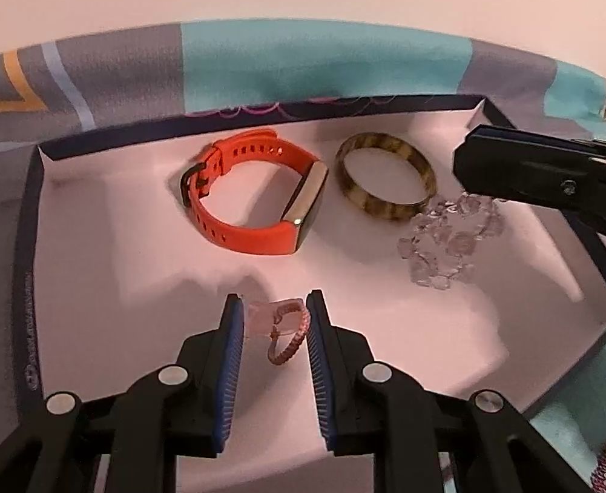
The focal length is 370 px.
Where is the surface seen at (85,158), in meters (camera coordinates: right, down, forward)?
(-0.109, -0.042, 0.160)

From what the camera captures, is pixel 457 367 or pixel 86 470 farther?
pixel 457 367

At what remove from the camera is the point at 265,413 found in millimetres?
131

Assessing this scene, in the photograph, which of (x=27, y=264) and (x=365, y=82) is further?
(x=365, y=82)

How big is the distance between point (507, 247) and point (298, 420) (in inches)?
6.14

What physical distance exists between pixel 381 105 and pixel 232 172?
0.330 ft

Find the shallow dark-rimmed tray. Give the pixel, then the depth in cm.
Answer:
[26,242], 12.2 cm

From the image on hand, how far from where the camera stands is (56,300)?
13.5 cm

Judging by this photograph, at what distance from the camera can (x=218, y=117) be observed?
0.581 ft

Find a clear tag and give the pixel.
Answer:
(287, 330)

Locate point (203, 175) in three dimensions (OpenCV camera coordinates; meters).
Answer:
(-0.047, -0.033, 0.168)

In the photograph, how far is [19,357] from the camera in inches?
3.75

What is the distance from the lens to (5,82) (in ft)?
0.539

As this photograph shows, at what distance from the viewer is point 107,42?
0.185 meters

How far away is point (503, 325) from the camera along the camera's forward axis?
17.1 cm

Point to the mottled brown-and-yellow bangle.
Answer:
(387, 181)

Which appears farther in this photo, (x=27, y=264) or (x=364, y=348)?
(x=27, y=264)

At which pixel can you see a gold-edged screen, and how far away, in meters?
(306, 197), 0.159 meters

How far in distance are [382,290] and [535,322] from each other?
96 millimetres

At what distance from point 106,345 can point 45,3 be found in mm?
208

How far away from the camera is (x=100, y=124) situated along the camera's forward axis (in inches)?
8.70
